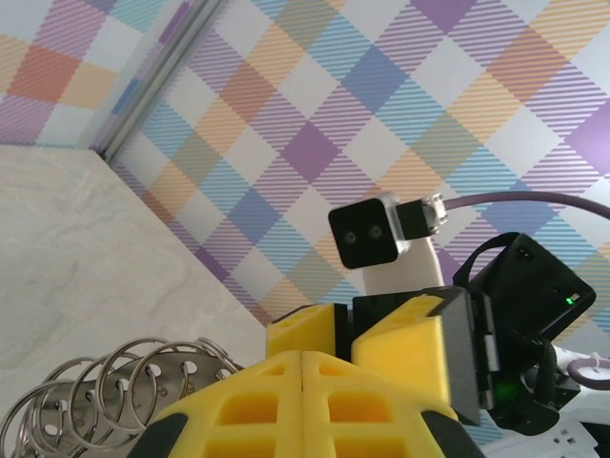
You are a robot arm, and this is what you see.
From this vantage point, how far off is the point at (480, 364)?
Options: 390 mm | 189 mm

189 mm

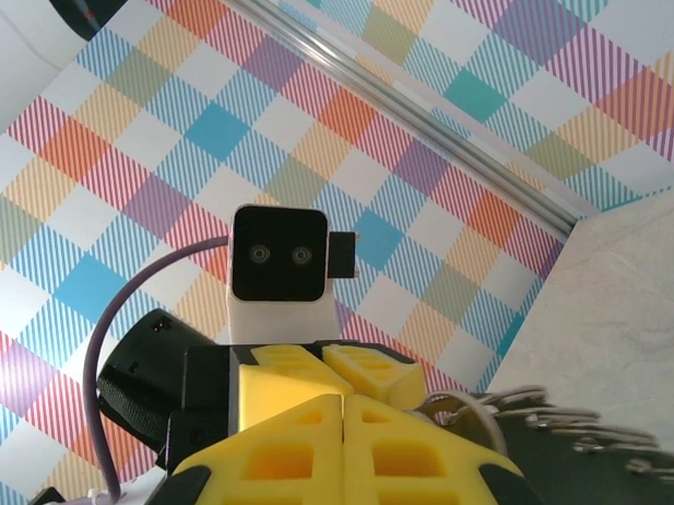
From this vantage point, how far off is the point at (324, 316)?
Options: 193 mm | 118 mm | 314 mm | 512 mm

193 mm

